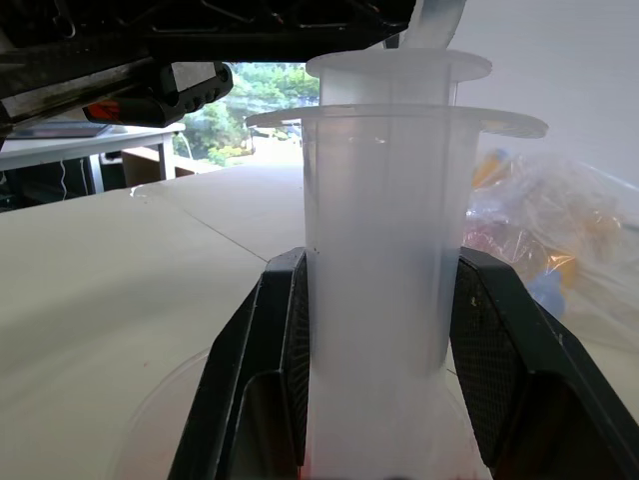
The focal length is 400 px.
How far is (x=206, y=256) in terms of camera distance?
1.342 feet

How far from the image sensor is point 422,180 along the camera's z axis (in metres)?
0.07

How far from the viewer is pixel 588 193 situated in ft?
1.28

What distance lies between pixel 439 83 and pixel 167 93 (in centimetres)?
7.6

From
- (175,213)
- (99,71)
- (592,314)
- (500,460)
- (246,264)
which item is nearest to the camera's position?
(500,460)

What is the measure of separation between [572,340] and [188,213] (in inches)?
19.66

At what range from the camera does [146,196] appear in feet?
1.88

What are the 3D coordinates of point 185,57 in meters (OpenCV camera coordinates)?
(-0.032, -0.045, 0.097)

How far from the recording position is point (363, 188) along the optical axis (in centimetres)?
7.6

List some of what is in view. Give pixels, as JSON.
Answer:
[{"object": "large clear plastic syringe", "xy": [379, 200]}]

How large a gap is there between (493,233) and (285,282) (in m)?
0.31

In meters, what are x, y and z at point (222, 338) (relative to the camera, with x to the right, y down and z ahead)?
(-0.015, 0.017, 0.066)

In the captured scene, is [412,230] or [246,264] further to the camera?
[246,264]

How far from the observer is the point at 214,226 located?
0.48m

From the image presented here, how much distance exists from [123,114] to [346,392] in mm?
103

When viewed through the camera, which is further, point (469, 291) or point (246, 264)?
point (246, 264)

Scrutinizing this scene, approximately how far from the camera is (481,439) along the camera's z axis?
0.07 meters

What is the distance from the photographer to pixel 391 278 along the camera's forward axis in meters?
0.08
